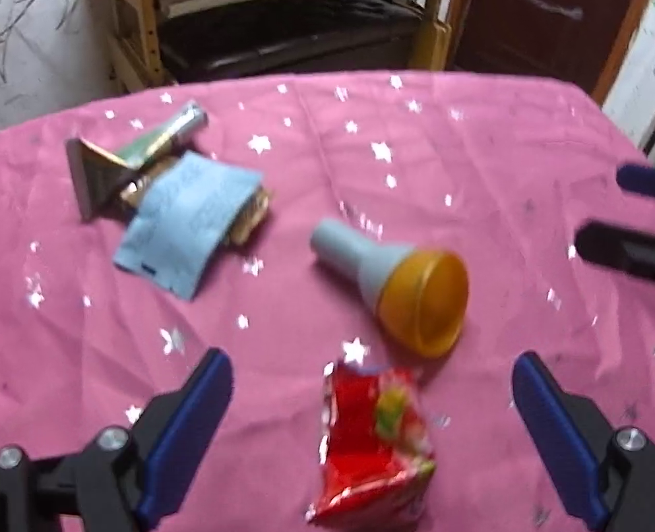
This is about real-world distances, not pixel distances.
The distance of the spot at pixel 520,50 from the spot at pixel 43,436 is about 206 centimeters.
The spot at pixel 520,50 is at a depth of 156 centimeters.
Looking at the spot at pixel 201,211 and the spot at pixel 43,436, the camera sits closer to the spot at pixel 43,436.
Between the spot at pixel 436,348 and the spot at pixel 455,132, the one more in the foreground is the spot at pixel 436,348.
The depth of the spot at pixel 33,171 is 22 centimeters.
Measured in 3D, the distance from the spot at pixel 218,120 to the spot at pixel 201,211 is 11 centimeters.
